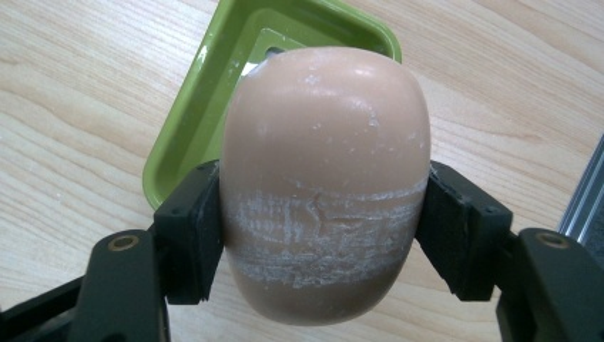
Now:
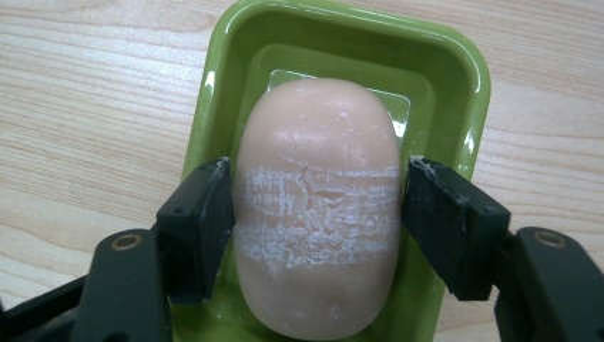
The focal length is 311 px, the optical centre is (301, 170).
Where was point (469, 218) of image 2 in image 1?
on the gripper
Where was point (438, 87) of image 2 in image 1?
hidden
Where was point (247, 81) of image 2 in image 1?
[243, 31]
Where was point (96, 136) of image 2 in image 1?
[118, 47]
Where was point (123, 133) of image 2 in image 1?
[140, 49]
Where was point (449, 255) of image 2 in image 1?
on the gripper
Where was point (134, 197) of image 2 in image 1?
[139, 100]
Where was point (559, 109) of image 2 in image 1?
[456, 103]
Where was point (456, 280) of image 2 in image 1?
on the gripper
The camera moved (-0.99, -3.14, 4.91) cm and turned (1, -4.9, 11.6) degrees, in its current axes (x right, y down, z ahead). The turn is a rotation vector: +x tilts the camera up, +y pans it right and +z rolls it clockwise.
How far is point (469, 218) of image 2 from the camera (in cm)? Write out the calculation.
In image 1: it moves with the camera, so can't triangulate
Depth by eye ≈ 6.9 cm
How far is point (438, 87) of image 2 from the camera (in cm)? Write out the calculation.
In image 1: hidden, so can't triangulate
Depth by eye ≈ 11.3 cm
